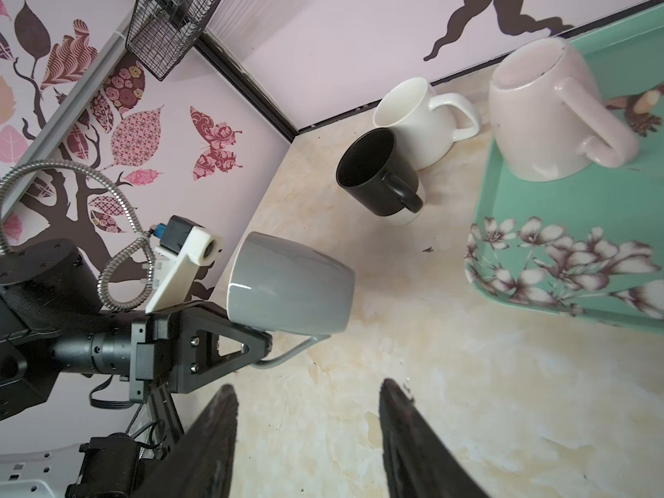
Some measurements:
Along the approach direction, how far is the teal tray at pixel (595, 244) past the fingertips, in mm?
The forward distance from the fingertips along the approach axis to the teal tray at pixel (595, 244) is 138 mm.
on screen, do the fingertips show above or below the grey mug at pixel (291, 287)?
In the picture, the fingertips are below the grey mug at pixel (291, 287).
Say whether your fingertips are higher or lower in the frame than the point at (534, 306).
The fingertips are lower in the frame.
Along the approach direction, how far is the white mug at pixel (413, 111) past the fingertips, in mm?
The forward distance from the fingertips along the approach axis to the white mug at pixel (413, 111) is 316 mm.
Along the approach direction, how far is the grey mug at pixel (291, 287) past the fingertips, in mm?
The forward distance from the fingertips along the approach axis to the grey mug at pixel (291, 287) is 117 mm.
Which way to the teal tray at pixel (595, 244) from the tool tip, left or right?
To line up with the teal tray at pixel (595, 244), the gripper must shift right.
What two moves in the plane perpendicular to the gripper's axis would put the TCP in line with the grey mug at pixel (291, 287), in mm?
Aligning the claw with the grey mug at pixel (291, 287) in the tool frame takes 10 mm left and 44 mm down.
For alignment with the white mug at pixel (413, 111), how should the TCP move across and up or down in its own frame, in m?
Aligning the claw with the white mug at pixel (413, 111) in the gripper frame takes 0.139 m right and 0.061 m up.
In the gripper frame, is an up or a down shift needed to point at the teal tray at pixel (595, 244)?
To aim directly at the teal tray at pixel (595, 244), the end effector must shift, in its own frame, down.
